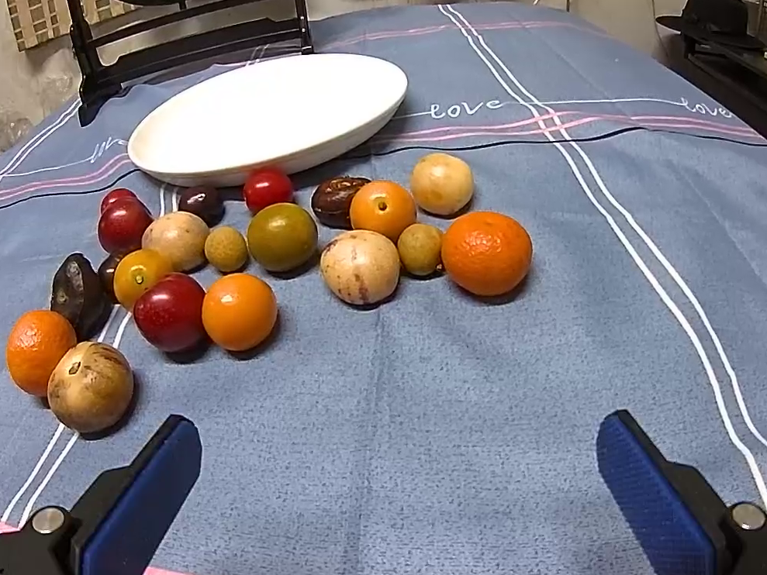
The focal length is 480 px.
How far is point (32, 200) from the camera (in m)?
0.373
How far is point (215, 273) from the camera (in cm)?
26.9
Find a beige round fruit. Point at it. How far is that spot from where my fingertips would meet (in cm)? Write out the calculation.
Where the fingertips would meet: pixel (404, 413), depth ≈ 12.9 cm
Beige round fruit: pixel (361, 259), depth ≈ 22.6 cm
Forward = object depth - fingertip depth = 22.6 - 12.9 = 9.7 cm
Right of the fingertips ≈ -2.0 cm
Down from the fingertips ≈ -4.7 cm
Straight-line distance = sqrt(forward^2 + right^2 + down^2) = sqrt(9.7^2 + (-2.0)^2 + (-4.7)^2) = 11.0 cm
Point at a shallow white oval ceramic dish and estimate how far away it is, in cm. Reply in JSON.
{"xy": [292, 112], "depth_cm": 42.7}
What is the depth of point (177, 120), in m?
0.427
